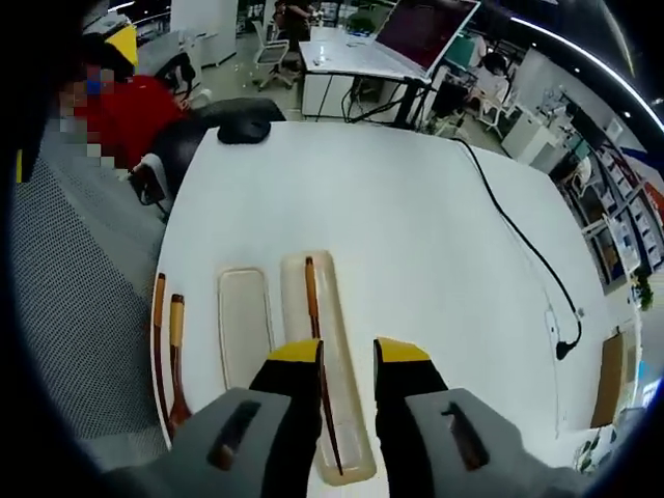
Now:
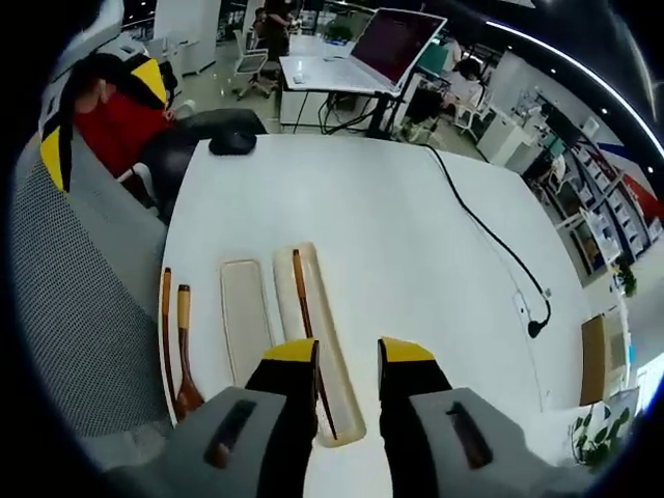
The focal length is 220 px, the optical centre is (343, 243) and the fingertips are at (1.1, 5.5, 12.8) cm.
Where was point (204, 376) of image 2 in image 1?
[198, 398]
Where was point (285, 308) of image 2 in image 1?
[292, 327]
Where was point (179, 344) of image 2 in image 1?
[171, 362]
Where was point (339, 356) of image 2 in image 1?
[352, 380]
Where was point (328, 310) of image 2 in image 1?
[343, 332]
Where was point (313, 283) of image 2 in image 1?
[327, 298]
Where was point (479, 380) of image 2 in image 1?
[500, 404]
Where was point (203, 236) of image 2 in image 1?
[203, 237]
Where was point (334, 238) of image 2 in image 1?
[353, 240]
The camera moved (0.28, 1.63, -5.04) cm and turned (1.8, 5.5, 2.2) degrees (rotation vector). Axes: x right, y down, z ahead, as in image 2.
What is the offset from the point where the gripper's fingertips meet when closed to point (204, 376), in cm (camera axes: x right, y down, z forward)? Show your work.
In image 1: (198, 398)
Lens distortion: too large to triangulate
Depth by eye ≈ 17.0 cm
Right of the camera ≈ -15.0 cm
Down from the camera ≈ 14.4 cm
Offset = (right, down, depth) − fingertips = (-15.0, 14.4, 17.0) − (1.1, 5.5, 12.8) = (-16.1, 8.9, 4.2) cm
Is that point where the fingertips would close? no
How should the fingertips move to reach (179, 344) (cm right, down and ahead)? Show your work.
In image 1: (171, 362)
Lens distortion: too large to triangulate
Depth by eye ≈ 17.6 cm
Right of the camera ≈ -18.4 cm
Down from the camera ≈ 11.4 cm
Offset = (right, down, depth) − fingertips = (-18.4, 11.4, 17.6) − (1.1, 5.5, 12.8) = (-19.5, 5.9, 4.8) cm
Is that point where the fingertips would close? no
